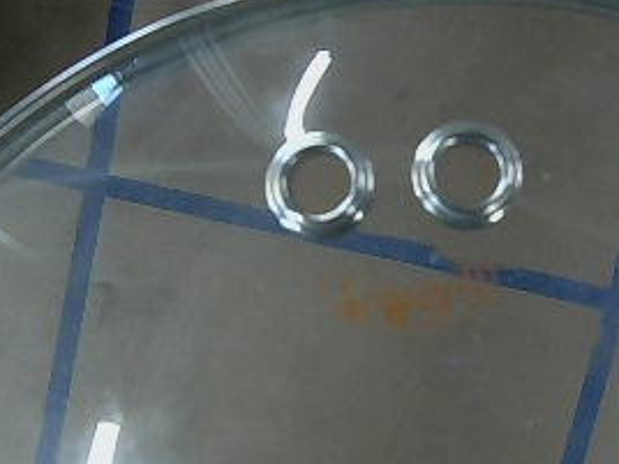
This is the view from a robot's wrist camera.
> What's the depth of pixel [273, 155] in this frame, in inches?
8.4 in or so.
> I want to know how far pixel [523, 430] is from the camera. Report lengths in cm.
I'd estimate 45.2 cm.
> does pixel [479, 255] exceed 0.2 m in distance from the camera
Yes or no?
Yes
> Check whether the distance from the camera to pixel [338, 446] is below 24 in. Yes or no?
Yes
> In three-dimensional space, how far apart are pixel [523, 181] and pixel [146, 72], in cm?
Best guess: 10.8 cm.
